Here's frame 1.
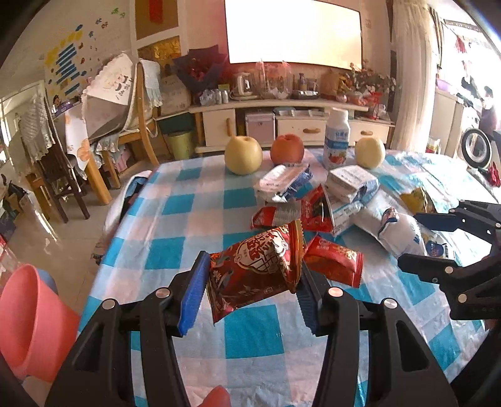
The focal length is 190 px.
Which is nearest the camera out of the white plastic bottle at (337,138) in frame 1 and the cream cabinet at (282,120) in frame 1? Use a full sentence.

Checking the white plastic bottle at (337,138) in frame 1 against the cream cabinet at (282,120) in frame 1, the one with less depth is the white plastic bottle.

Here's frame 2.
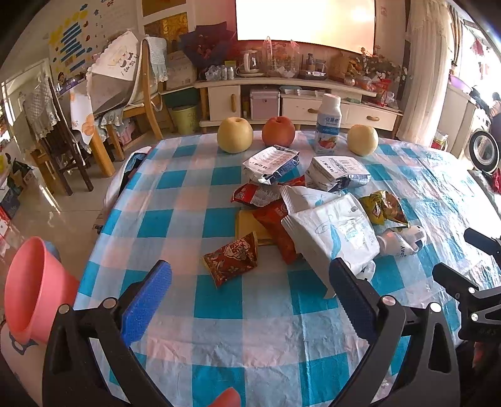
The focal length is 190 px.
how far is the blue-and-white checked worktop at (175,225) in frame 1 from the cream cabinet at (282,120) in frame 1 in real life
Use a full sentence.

The cream cabinet at (282,120) in frame 1 and the blue-and-white checked worktop at (175,225) in frame 1 are 1.275 m apart.

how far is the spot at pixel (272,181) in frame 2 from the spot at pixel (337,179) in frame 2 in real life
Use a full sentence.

The spot at pixel (337,179) in frame 2 and the spot at pixel (272,181) in frame 2 are 0.101 m apart.

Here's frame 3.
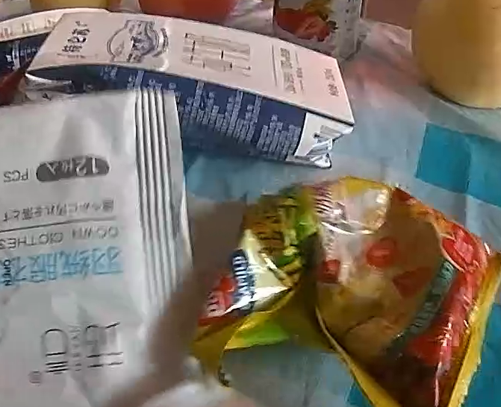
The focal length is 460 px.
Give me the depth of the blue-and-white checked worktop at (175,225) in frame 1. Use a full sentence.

As far as I can tell, the blue-and-white checked worktop at (175,225) in frame 1 is 0.287 m from the camera.

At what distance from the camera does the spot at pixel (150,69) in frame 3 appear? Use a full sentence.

The spot at pixel (150,69) in frame 3 sits 0.166 m from the camera.

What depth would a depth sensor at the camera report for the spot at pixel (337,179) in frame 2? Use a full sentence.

The depth at the spot at pixel (337,179) in frame 2 is 0.269 m.

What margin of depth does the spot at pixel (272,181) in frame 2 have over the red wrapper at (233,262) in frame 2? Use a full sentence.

The depth gap between the red wrapper at (233,262) in frame 2 and the farther spot at pixel (272,181) in frame 2 is 0.078 m.

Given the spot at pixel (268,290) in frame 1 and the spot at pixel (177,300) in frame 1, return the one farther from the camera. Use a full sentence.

As for the spot at pixel (268,290) in frame 1 and the spot at pixel (177,300) in frame 1, the farther away is the spot at pixel (268,290) in frame 1.

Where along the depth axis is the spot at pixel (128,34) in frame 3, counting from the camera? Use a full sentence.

The depth of the spot at pixel (128,34) in frame 3 is 0.185 m.

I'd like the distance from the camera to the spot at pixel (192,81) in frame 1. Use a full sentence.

The depth of the spot at pixel (192,81) in frame 1 is 1.150 m.

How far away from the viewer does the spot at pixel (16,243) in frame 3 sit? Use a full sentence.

Looking through the camera, the spot at pixel (16,243) in frame 3 is about 0.105 m away.

